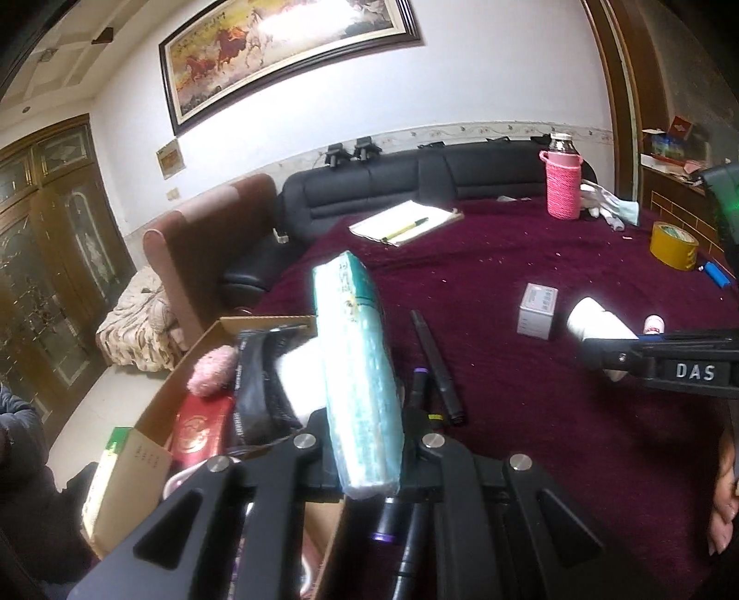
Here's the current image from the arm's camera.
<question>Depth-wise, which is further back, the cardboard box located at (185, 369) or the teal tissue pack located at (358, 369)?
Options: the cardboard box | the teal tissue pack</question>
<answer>the cardboard box</answer>
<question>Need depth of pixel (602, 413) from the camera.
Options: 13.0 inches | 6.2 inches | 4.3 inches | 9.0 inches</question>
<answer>6.2 inches</answer>
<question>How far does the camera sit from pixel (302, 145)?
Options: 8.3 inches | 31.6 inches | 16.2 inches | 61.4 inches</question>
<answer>61.4 inches</answer>
